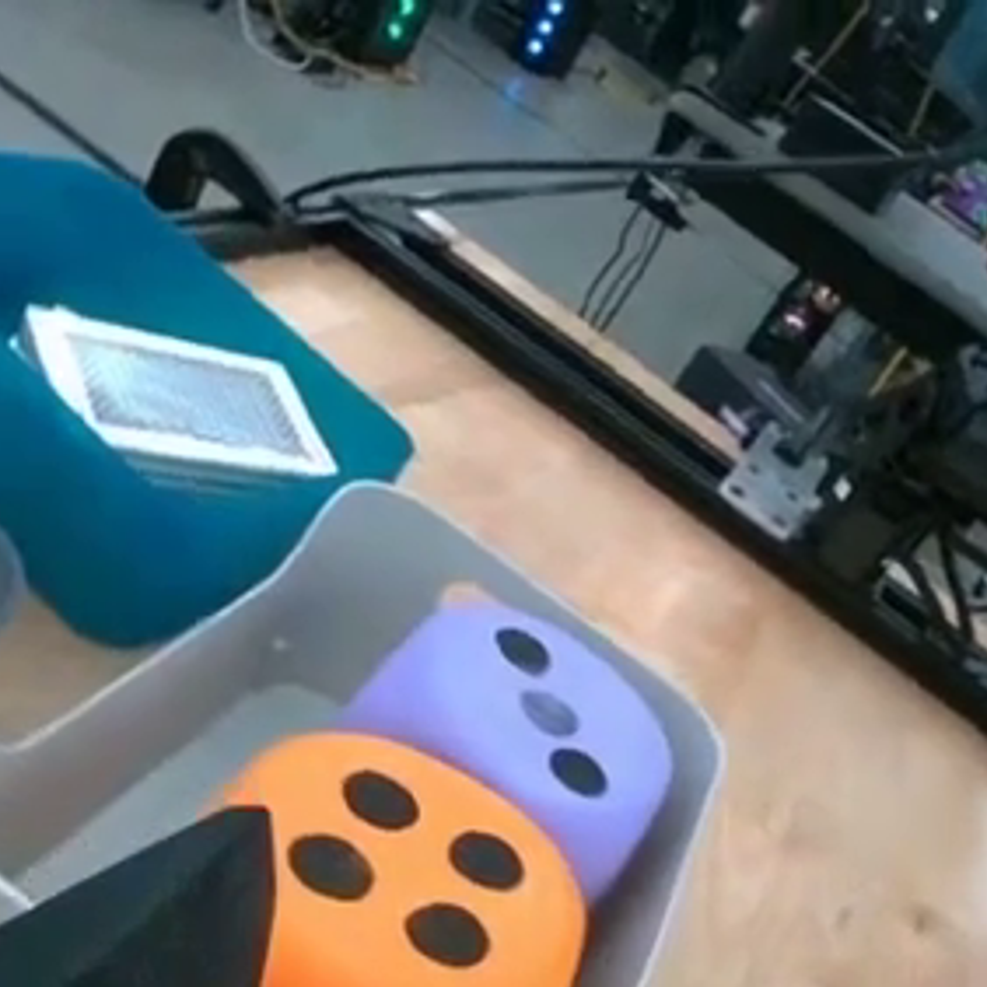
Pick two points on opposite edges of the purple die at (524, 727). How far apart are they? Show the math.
Physical size ≈ 7.8 cm
Opposite edges: (404, 643), (653, 817)
Apparent size = sqrt((653 - 404)^2 + (817 - 643)^2) = 304 px
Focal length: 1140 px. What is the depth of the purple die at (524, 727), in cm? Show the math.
Depth = focal length * physical size / apparent size = 1140 * 7.8 / 304 = 29.2 cm
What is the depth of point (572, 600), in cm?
52.8
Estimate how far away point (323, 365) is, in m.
0.418
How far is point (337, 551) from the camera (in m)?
0.344
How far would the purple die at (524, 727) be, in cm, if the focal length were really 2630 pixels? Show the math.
Depth = focal length * physical size / apparent size = 2630 * 7.8 / 304 = 67.5 cm
